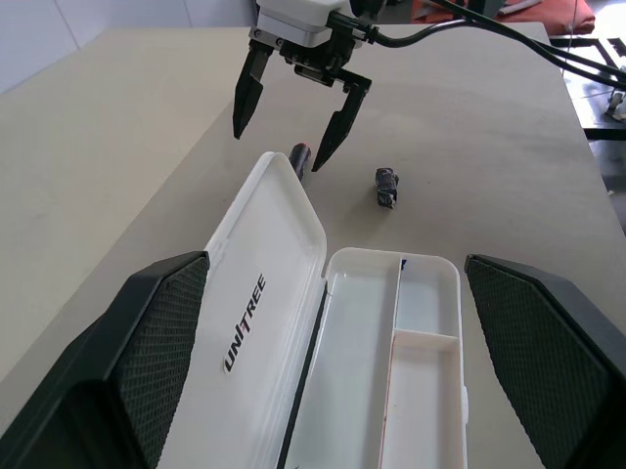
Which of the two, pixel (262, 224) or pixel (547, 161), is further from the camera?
pixel (547, 161)
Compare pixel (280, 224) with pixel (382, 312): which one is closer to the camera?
pixel (280, 224)
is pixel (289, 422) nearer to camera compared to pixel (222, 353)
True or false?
false
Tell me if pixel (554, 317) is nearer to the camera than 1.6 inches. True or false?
false
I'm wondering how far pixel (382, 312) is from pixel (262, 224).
approx. 4.4 inches
